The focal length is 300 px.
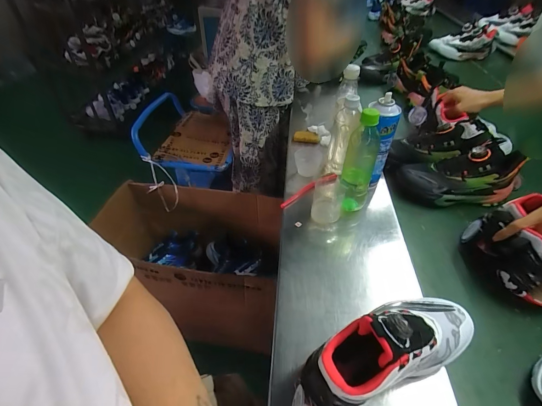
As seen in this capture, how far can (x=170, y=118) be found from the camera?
1337 mm

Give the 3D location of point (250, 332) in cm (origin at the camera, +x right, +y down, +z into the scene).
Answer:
(-6.7, 41.8, 95.7)

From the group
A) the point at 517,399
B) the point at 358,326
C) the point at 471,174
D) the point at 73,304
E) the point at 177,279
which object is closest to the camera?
the point at 73,304

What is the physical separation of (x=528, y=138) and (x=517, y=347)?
749 millimetres

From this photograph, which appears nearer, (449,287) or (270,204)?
(449,287)

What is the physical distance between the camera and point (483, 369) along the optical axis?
422 mm

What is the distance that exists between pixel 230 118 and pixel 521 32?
1.52 m

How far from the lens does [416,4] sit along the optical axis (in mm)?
2015

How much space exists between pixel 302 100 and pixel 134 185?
677 mm

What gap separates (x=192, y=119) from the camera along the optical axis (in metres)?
1.29

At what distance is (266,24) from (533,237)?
0.82 m

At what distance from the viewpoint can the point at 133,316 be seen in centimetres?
31.6

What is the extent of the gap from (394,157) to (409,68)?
0.52 meters

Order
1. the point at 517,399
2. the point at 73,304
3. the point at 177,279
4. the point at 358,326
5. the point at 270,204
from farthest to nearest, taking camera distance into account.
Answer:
the point at 270,204
the point at 177,279
the point at 517,399
the point at 358,326
the point at 73,304

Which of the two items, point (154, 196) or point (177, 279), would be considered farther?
point (154, 196)

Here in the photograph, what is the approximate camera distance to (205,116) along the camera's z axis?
1.29 metres

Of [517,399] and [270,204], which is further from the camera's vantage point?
[270,204]

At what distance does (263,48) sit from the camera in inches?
35.32

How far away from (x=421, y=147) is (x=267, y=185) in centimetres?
59.7

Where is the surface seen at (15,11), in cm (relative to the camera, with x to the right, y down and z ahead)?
(-148.4, -111.5, 172.6)

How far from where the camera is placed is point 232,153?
109.9cm

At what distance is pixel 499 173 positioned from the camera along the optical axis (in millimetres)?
624

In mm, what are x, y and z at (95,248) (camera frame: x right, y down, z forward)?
(-172, 45, 292)
